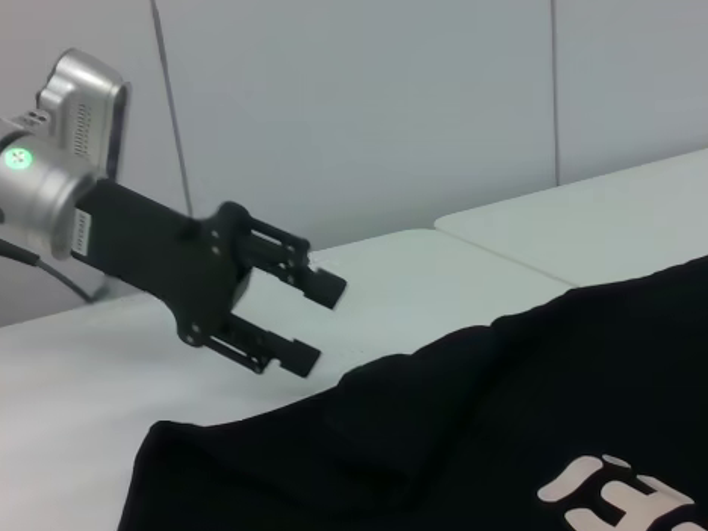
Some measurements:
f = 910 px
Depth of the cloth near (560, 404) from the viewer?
Roughly 50.4 centimeters
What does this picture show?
A robot arm with a black two-fingered gripper reaches over a white surface where a black cloth with a pale printed design lies.
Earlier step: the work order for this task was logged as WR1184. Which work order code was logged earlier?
WR1184
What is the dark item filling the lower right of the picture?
It is a piece of black fabric with a pale printed design.
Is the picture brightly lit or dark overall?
Brightly lit
